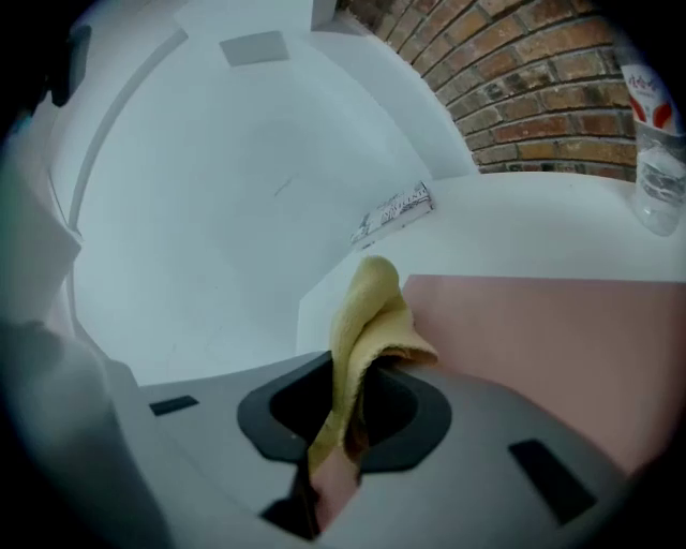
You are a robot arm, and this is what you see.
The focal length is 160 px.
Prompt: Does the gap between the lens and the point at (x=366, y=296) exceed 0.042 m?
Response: Yes.

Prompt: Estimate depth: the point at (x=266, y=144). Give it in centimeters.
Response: 43.0 cm.

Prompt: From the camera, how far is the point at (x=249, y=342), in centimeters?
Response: 66.2 cm.

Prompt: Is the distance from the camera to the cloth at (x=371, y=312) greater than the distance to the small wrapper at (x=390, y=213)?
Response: No.

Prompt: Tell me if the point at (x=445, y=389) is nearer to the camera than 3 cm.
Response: No.

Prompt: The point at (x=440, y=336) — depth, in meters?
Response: 0.106 m.

